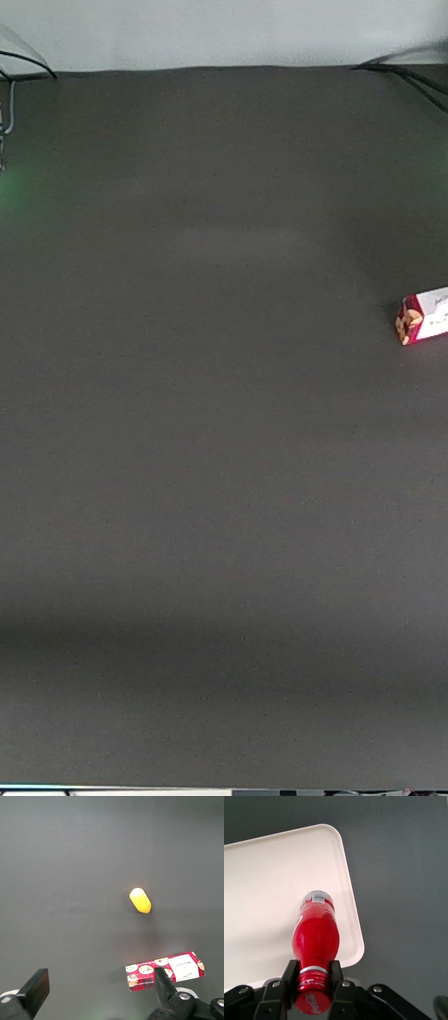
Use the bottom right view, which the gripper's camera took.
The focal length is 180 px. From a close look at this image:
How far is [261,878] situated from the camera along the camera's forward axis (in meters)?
0.317

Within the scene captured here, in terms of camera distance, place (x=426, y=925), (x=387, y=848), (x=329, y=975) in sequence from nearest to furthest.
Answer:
(x=329, y=975) → (x=387, y=848) → (x=426, y=925)

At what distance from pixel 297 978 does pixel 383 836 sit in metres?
0.306

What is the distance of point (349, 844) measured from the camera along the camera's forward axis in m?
0.334

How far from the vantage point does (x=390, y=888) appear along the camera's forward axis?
13.85 inches

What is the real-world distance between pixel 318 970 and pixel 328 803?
1.002 feet

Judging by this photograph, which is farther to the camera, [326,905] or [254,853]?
[254,853]

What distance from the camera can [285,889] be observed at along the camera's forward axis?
12.77 inches

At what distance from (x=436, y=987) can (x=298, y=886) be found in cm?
34.9

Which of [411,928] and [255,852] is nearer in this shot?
[255,852]

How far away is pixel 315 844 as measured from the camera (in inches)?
12.78

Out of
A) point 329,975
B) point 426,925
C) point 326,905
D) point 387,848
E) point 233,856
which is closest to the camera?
point 329,975

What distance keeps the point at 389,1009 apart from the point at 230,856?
0.337 meters

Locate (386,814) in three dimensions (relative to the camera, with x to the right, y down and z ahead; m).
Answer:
(0.093, -0.174, 0.339)

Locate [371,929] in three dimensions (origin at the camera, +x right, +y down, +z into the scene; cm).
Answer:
(6.9, 4.2, 35.4)

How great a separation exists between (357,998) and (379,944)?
271 mm

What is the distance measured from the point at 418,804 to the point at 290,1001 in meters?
0.389

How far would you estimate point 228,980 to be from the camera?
1.064 ft

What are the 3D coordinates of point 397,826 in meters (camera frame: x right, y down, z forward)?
(0.115, -0.153, 0.343)

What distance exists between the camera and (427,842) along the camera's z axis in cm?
35.4

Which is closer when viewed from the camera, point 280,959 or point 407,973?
point 280,959

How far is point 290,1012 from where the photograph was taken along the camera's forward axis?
1.134 feet

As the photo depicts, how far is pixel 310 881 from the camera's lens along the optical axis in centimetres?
32.9
